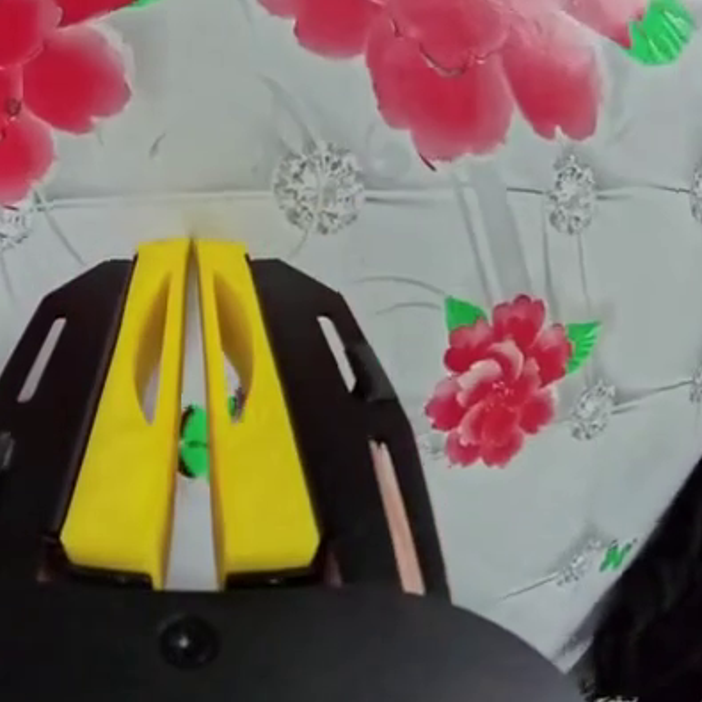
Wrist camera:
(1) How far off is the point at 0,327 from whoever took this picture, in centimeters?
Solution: The camera is 18.5 cm from the point at 0,327.
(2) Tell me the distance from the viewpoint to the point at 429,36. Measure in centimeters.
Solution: Estimated at 20.9 cm.
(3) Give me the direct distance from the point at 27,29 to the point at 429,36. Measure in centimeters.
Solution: They're about 18.1 cm apart.
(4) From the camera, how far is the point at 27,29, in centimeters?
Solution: 14.6 cm from the camera.
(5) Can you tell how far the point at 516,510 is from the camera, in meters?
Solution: About 0.328 m from the camera.
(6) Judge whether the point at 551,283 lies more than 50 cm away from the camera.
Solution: nope
